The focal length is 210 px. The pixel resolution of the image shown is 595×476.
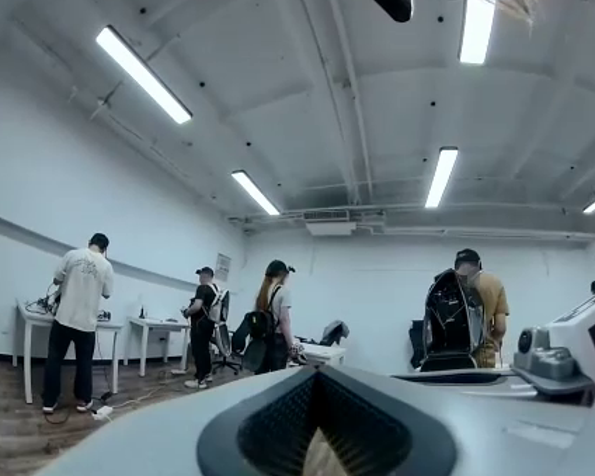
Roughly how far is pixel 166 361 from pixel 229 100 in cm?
383.0

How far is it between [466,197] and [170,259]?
5472 millimetres

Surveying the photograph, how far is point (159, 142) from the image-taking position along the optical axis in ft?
8.88

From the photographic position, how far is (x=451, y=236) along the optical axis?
347.7 centimetres

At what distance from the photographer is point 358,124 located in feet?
7.70

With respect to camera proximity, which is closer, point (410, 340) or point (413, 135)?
point (413, 135)

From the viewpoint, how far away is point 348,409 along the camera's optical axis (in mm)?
65

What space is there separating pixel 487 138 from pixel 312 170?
2.66 meters

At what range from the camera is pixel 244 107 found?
2.39 meters

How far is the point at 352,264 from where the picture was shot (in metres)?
3.98

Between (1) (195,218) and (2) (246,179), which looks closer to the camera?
(2) (246,179)

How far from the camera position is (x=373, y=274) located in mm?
3778

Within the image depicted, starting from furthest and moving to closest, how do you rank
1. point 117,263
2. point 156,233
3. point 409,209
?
point 409,209
point 156,233
point 117,263

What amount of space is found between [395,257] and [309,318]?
200.4 cm

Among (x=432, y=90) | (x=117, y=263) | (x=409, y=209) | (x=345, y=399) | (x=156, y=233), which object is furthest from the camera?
(x=409, y=209)

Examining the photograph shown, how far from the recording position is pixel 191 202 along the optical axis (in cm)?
360.9

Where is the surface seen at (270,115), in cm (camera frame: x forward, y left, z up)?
(250.5, 34.7, 152.0)

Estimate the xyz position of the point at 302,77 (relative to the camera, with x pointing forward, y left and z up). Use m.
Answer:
(2.030, -0.031, 1.708)

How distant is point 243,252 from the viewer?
4.88 m

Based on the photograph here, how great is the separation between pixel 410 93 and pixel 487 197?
2.88 metres

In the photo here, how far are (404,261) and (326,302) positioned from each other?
1681 mm

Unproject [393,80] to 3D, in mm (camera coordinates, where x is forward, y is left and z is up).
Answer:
(1934, -993, 1728)

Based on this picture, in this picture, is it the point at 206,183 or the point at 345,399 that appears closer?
the point at 345,399
